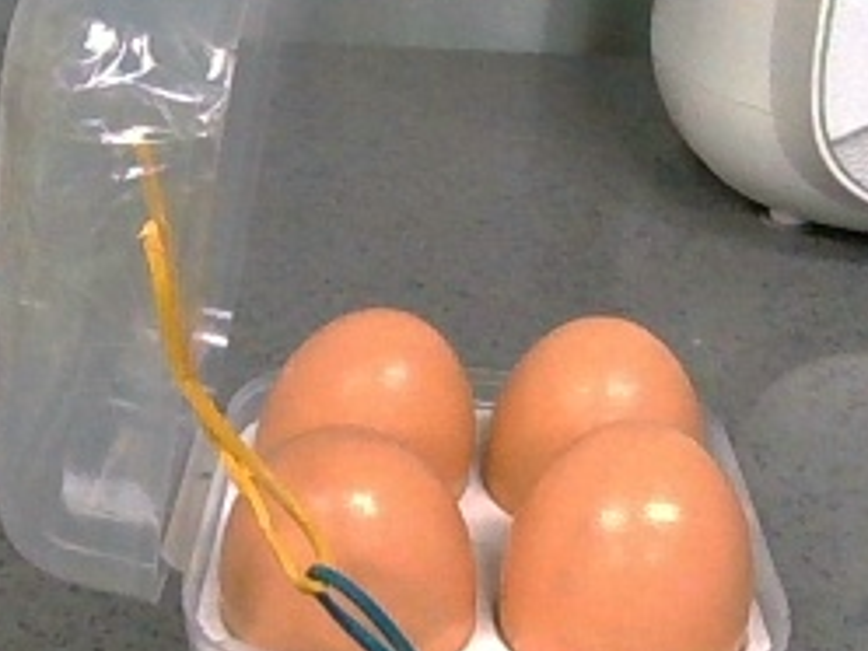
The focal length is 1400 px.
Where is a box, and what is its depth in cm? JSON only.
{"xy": [131, 68], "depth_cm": 16.8}
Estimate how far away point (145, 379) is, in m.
0.20
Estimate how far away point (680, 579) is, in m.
0.22
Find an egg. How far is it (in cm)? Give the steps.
Pixel: (628, 575)
Opposite edges: (508, 541), (749, 551)
Size in the image = √((749 - 508)² + (551 - 541)²) = 241 px
Real size ≈ 3.9 cm
Distance from the camera = focal length · real size / size in the image = 1400 · 3.9 / 241 = 22.7 cm
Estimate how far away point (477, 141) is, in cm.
56.2
